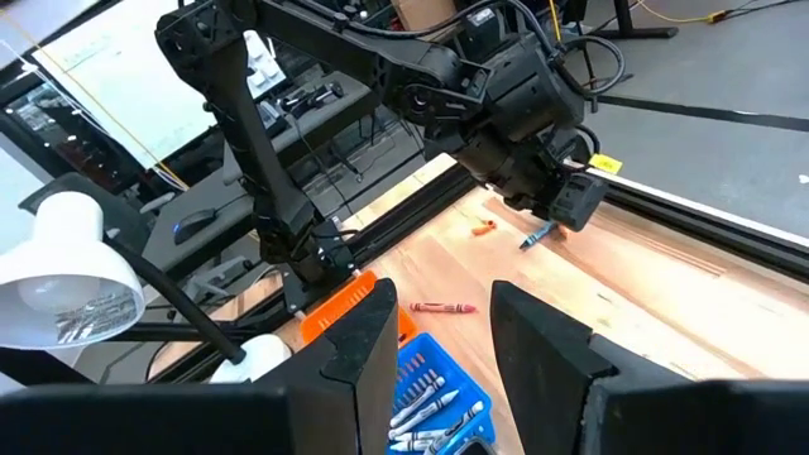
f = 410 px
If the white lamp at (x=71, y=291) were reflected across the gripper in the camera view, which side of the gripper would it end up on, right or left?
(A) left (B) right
B
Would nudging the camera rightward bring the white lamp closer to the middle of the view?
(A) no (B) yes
A
